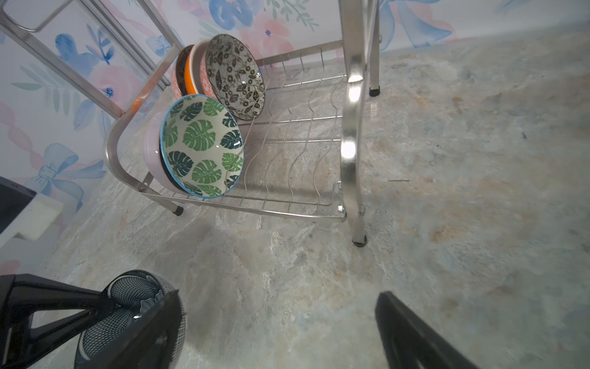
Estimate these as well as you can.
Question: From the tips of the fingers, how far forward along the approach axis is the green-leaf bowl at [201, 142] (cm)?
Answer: 24.0 cm

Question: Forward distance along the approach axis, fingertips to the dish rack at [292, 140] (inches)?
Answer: 11.4 in

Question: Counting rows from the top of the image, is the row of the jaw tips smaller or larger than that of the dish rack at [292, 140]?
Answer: larger

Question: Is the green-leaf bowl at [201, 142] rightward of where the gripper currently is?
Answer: no

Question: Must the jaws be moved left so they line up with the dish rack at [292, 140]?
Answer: no

